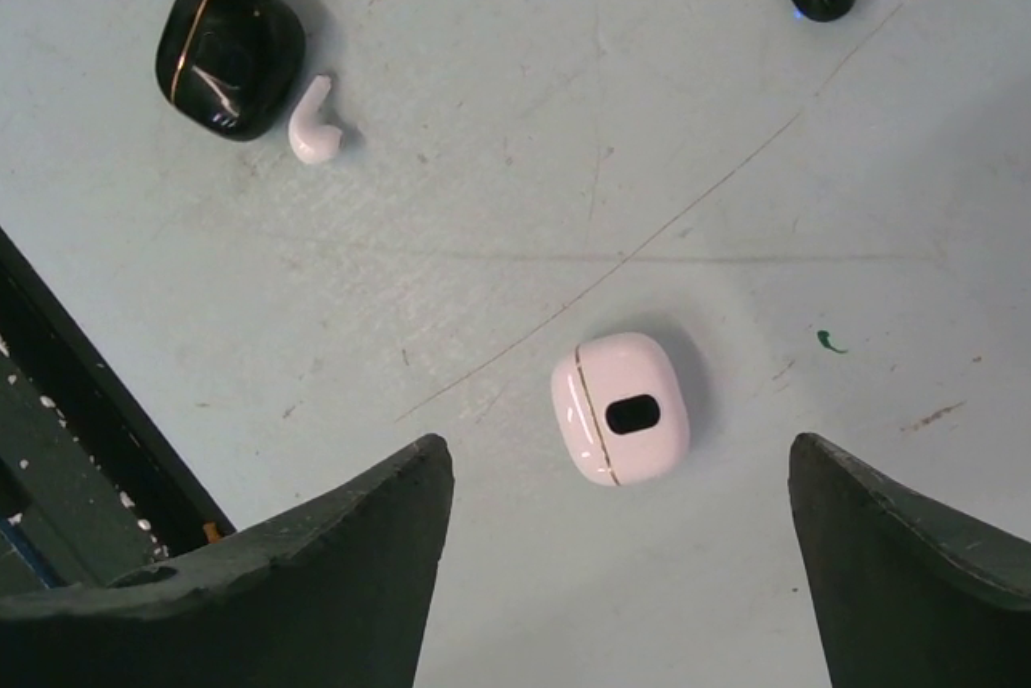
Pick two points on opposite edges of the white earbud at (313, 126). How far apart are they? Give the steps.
Physical span ≈ 2.5 cm
Edges: (306, 91), (321, 162)
Apparent span = sqrt((321 - 306)^2 + (162 - 91)^2) = 73 px
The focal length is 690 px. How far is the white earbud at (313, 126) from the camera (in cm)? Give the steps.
Depth = focal length * physical span / apparent span = 690 * 2.5 / 73 = 23.6 cm
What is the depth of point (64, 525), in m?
0.308
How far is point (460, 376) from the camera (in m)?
0.270
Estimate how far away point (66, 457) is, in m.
0.302
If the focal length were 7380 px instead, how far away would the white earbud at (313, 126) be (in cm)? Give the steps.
Depth = focal length * physical span / apparent span = 7380 * 2.5 / 73 = 252.7 cm
